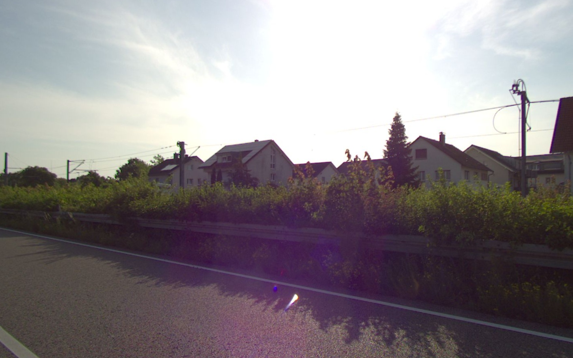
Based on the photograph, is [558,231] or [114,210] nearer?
[558,231]

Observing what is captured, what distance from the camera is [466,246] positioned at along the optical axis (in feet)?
17.5

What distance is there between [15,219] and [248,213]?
54.9 feet

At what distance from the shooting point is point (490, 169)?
6394cm

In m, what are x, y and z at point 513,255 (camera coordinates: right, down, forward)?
(2.99, 0.99, 5.25)

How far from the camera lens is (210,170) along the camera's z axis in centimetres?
6715

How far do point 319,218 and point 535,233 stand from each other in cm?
352

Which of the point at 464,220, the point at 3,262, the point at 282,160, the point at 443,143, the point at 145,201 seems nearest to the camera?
the point at 464,220

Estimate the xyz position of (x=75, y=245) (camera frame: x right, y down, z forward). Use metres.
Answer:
(-6.24, 1.91, 12.11)

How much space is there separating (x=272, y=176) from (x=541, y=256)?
60.9 m

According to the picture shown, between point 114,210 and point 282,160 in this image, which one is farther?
point 282,160

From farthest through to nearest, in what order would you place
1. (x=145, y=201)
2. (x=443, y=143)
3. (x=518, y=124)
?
(x=443, y=143), (x=518, y=124), (x=145, y=201)

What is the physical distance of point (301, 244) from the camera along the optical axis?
329 inches

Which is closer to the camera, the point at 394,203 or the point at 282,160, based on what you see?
the point at 394,203

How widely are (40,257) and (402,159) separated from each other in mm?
36972

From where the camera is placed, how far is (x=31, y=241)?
1324 centimetres

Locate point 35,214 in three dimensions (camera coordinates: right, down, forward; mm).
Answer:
(-11210, 1532, 18363)

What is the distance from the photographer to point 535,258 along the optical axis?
201 inches

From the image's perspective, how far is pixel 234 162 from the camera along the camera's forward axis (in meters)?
63.6

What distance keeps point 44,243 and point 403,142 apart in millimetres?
36159

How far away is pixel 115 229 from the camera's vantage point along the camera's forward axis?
44.4 ft

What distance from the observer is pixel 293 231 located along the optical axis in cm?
786

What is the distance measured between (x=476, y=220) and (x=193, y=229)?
677cm
